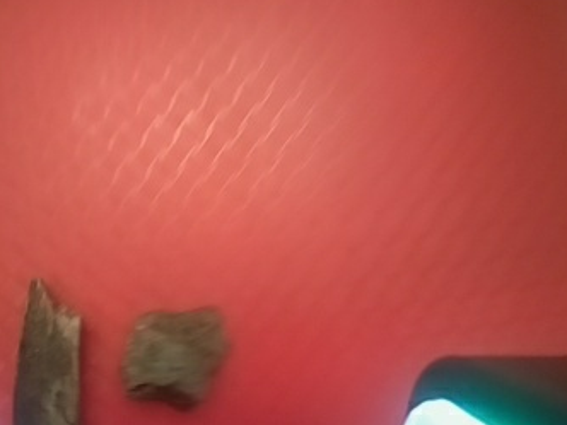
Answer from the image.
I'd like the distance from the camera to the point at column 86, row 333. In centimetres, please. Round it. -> 20 cm
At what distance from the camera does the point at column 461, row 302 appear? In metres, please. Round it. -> 0.22 m
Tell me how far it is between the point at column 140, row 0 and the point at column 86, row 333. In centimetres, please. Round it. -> 13 cm
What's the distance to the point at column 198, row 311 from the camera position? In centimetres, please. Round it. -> 20 cm
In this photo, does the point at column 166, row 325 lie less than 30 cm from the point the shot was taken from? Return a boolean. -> true
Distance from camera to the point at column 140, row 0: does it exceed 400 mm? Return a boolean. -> false
